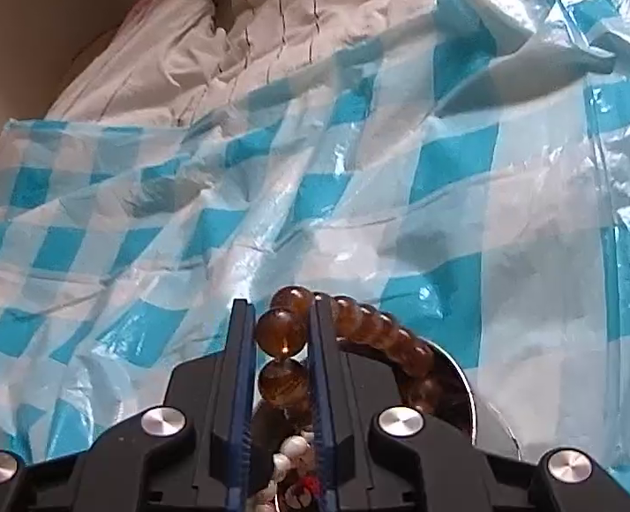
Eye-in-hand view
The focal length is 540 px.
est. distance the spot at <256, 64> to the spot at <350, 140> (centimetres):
28.1
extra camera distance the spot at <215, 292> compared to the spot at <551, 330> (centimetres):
15.4
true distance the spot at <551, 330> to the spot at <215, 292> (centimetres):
22.1
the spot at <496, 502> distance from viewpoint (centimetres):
7.2
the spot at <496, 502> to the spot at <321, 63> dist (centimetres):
47.9
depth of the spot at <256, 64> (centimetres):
62.3
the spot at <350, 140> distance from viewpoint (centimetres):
40.3
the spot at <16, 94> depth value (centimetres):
90.8
